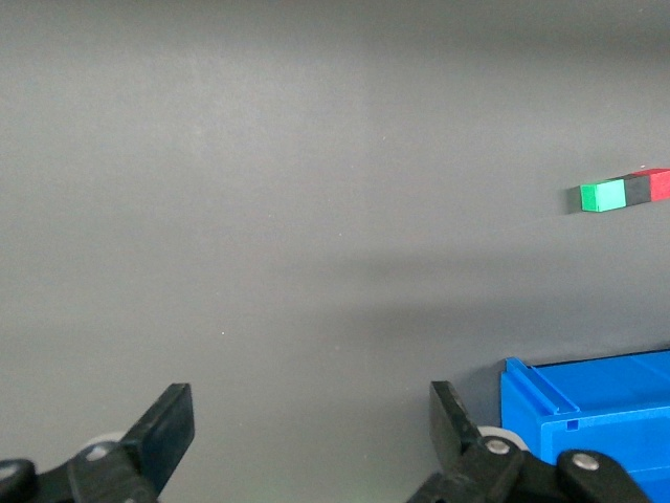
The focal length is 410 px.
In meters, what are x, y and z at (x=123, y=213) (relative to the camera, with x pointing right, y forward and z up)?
(-0.278, 0.521, 0.055)

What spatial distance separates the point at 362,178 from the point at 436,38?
0.192 metres

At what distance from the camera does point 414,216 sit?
541 mm

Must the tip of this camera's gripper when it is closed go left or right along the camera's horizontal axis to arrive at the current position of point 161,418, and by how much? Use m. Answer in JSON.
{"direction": "left", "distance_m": 0.045}

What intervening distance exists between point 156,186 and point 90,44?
0.583ft

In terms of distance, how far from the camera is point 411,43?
1.628 ft

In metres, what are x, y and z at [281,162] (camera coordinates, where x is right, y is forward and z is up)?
(-0.073, 0.518, 0.119)

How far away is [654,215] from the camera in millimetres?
557

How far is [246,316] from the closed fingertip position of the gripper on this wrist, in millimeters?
412

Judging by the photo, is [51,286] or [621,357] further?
[621,357]

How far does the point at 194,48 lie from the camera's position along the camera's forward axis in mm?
485

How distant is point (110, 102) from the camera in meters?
0.493

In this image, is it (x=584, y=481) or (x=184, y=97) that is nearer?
(x=584, y=481)

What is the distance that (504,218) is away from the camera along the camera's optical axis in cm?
54.7

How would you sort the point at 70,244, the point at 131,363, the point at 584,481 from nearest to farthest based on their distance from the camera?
the point at 584,481
the point at 70,244
the point at 131,363

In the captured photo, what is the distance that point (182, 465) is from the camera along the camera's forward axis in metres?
0.602

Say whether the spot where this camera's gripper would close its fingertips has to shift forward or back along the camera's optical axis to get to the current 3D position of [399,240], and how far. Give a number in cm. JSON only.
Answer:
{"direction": "forward", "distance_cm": 38.2}

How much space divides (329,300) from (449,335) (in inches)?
7.10

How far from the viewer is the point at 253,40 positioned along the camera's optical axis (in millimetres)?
487

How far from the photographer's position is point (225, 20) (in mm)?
480

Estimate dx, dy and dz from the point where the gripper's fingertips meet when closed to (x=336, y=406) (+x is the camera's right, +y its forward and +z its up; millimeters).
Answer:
(8, 429, -157)

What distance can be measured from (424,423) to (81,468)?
57.8cm

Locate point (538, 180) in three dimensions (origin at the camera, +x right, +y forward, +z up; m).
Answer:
(0.267, 0.539, 0.100)

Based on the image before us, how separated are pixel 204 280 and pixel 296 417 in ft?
0.792

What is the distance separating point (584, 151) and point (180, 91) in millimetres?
526

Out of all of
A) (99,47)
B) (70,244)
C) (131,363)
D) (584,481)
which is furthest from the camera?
(131,363)
